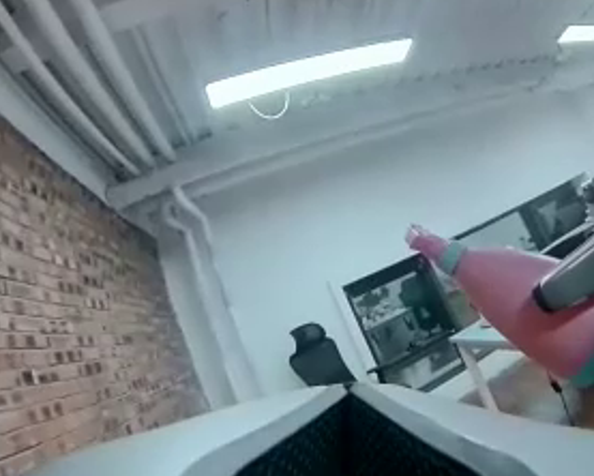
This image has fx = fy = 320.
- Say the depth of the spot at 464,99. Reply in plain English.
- The depth is 2.64 metres.
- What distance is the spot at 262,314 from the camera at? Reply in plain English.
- I'd estimate 2.66 metres.
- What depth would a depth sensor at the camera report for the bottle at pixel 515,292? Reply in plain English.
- Around 0.20 metres.
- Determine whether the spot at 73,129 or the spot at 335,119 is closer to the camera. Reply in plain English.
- Closer: the spot at 73,129
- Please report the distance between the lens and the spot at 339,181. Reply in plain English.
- Roughly 2.98 metres.
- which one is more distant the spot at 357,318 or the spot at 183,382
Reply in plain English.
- the spot at 357,318
